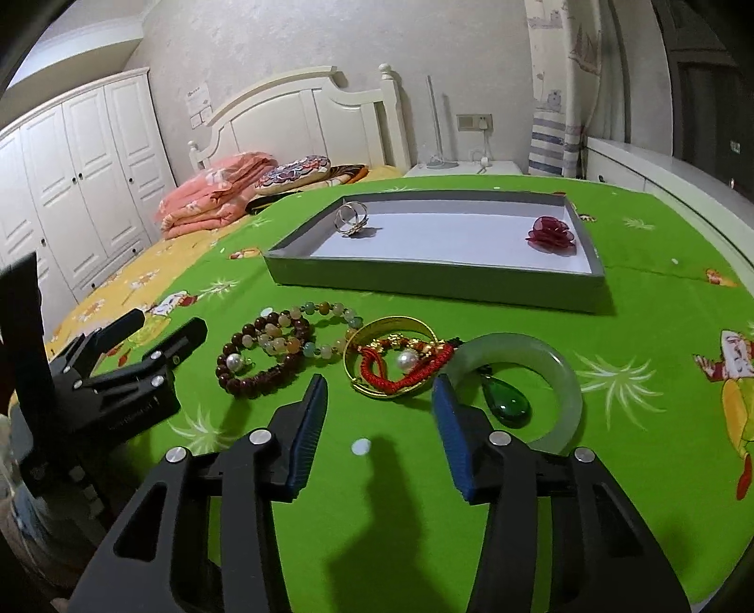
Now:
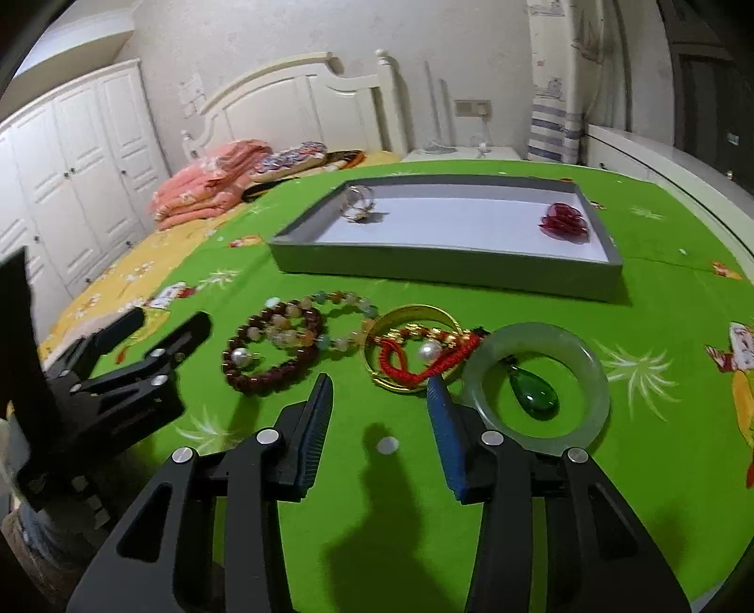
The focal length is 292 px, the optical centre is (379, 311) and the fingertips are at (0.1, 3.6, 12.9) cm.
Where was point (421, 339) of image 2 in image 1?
[401, 349]
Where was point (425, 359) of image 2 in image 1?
[402, 367]
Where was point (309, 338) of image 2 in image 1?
[296, 346]
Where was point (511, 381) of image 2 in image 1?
[483, 390]
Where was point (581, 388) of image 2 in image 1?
[554, 398]
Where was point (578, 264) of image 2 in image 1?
[561, 276]
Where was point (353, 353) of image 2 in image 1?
[336, 361]
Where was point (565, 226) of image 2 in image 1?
[552, 239]
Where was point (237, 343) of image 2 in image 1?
[231, 349]
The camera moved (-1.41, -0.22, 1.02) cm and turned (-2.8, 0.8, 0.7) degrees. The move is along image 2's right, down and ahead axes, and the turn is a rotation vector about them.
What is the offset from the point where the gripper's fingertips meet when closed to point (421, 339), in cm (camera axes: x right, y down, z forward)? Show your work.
Same point in image 1: (401, 349)
Lens distortion: small
Without the rotation = (401, 349) rotated by (2.8, -0.8, -0.7) degrees = (397, 334)
Disparity in x = 397 - 421 = -24 px
Pixels from centre = 397 - 379 = 18 px
Depth = (focal length * move right - pixels from centre * move ahead) / disparity = (292 * (-1.41) - 18 * 1.02) / (-24) = (-411.72 - 18.36) / (-24) = -430.08 / (-24) = 17.9 cm
Right of the camera = (x - centre x) * depth / focal length = (421 - 379) * 17.9 / 292 = 2.6 cm
Down from the camera = (y - centre y) * depth / focal length = (339 - 311) * 17.9 / 292 = 1.7 cm
Offset = (right, down, depth) - fingertips = (2.6, 1.7, 17.9) - (0.1, 3.6, 12.9) = (2.5, -1.9, 5.0) cm
Between the fingers? no
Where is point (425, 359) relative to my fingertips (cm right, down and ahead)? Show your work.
Same point in image 1: (402, 367)
Lens distortion: small
Without the rotation = (402, 367) rotated by (2.8, -0.8, -0.7) degrees = (398, 352)
Disparity in x = 398 - 425 = -27 px
Pixels from centre = 398 - 379 = 19 px
Depth = (focal length * move right - pixels from centre * move ahead) / disparity = (292 * (-1.41) - 19 * 1.02) / (-27) = (-411.72 - 19.38) / (-27) = -431.1 / (-27) = 16.0 cm
Right of the camera = (x - centre x) * depth / focal length = (425 - 379) * 16.0 / 292 = 2.5 cm
Down from the camera = (y - centre y) * depth / focal length = (359 - 311) * 16.0 / 292 = 2.6 cm
Offset = (right, down, depth) - fingertips = (2.5, 2.6, 16.0) - (0.1, 3.6, 12.9) = (2.4, -1.0, 3.1) cm
Between the fingers? no
